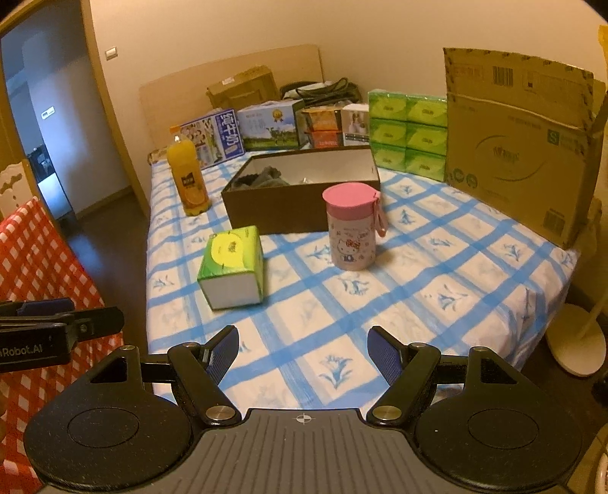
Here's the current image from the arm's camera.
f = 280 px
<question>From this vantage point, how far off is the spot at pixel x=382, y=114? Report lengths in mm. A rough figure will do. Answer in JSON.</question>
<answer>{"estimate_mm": 766}</answer>
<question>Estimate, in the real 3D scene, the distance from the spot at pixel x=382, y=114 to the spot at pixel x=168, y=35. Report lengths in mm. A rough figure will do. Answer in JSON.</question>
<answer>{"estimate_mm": 1645}</answer>
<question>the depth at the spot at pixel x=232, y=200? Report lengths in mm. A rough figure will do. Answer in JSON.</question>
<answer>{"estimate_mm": 600}</answer>
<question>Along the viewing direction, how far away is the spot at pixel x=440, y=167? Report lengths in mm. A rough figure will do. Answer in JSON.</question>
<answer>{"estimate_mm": 724}</answer>
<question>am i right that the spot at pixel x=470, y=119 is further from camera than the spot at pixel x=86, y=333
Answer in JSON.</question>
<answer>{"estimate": true}</answer>
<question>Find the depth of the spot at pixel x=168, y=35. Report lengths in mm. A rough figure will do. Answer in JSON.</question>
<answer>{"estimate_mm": 1279}</answer>
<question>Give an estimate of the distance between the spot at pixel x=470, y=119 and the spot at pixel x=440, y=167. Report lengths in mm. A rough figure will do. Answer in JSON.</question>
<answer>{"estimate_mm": 197}</answer>
